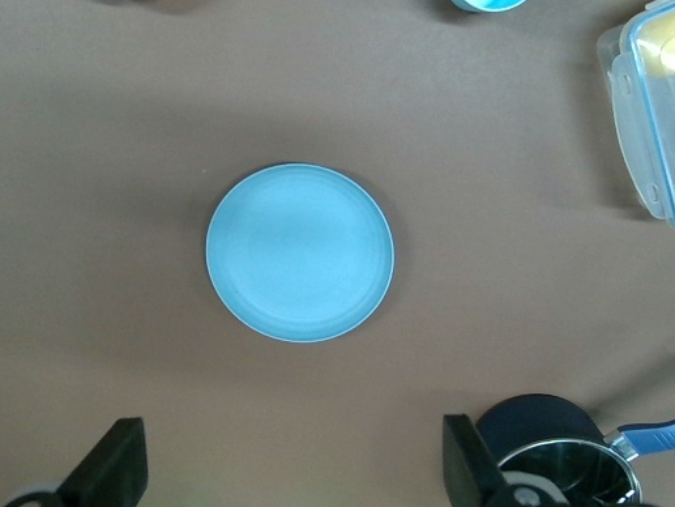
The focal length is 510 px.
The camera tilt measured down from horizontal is 71 degrees.
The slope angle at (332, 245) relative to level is 0 degrees.
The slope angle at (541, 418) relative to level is 85 degrees.
